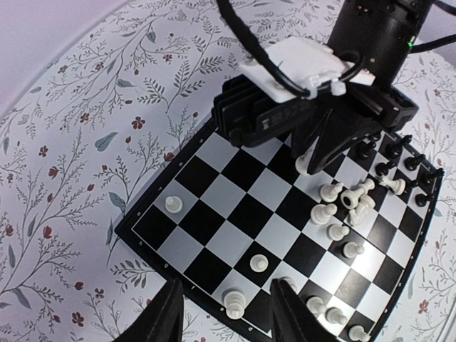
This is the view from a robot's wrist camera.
1. Fingertips to the white pawn near [322, 213]: how far (centimetres)? Digits only.
13.4
2. Fingertips to the black pawn near [412, 163]: how far (centimetres)? Digits only.
26.1
3. Fingertips to the board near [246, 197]: how far (centimetres)? Digits only.
13.3
